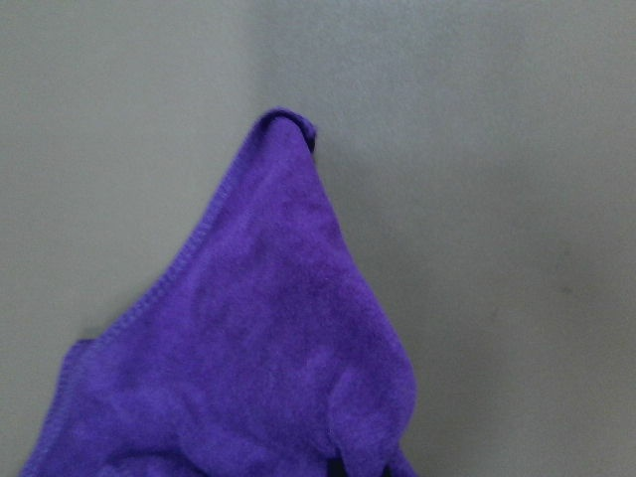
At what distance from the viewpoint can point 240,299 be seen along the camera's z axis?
20.4 centimetres

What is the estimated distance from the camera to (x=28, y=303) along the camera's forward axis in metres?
0.216

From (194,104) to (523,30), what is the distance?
15.1cm

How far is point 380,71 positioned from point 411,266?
89 millimetres

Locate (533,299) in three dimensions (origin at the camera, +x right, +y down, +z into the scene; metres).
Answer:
(0.094, 0.028, 0.202)

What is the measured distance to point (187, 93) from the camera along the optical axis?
8.36 inches

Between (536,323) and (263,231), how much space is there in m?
0.127

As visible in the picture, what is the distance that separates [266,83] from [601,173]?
15.4 centimetres

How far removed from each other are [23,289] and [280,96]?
0.496 feet

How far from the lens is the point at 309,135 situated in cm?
20.8

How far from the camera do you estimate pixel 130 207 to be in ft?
0.701

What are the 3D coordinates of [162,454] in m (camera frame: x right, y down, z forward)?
(-0.070, 0.097, 0.205)

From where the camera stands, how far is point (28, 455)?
0.708 ft

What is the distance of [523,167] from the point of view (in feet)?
0.666

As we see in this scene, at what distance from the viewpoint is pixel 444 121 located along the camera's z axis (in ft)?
0.673

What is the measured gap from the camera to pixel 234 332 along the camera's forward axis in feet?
0.672

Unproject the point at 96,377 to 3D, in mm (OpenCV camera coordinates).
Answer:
(-99, 63, 205)

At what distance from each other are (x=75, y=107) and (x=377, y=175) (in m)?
0.145
